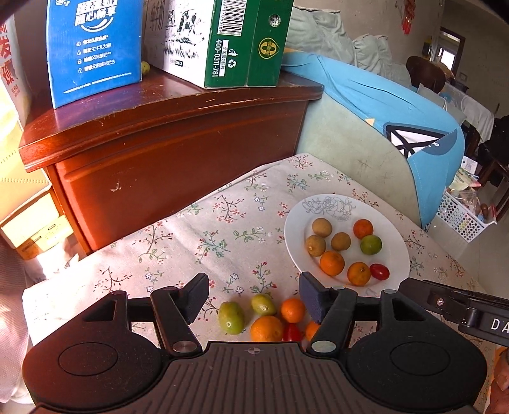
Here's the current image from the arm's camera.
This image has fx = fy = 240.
The side of the image the blue carton at <101, 49> must move toward to reach the green fruit at <230, 314> is the right.
Taking the white basket at <453, 211> as reference, the green fruit at <230, 314> appears on the left side in the photo.
the white plate at <342, 210> is the destination; in depth from the camera, the blue carton at <101, 49> goes farther
compared to the white plate at <342, 210>, the blue carton at <101, 49> is more to the left in this shot.
